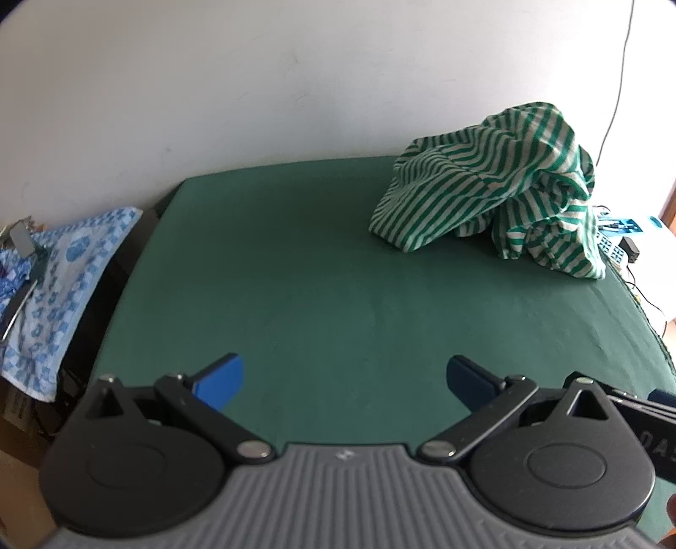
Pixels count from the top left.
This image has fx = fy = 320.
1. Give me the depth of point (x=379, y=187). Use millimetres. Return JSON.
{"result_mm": 492}
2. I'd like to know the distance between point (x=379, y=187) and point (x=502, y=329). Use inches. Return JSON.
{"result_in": 11.9}
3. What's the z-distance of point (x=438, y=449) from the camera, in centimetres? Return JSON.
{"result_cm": 6.0}
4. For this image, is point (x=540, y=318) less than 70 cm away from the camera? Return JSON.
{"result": true}
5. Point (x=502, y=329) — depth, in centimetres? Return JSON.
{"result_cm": 29.6}
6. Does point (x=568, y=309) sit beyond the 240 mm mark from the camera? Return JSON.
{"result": true}
